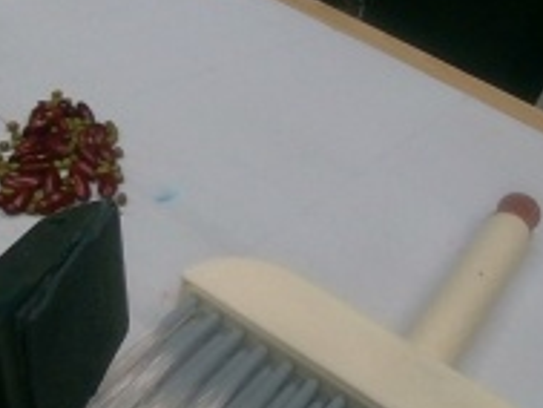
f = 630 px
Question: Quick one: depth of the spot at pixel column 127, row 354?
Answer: 201mm

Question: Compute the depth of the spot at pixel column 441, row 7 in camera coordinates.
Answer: 1888mm

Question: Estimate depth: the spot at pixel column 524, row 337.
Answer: 261mm

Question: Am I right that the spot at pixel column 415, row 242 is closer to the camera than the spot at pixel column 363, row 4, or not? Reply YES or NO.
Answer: YES

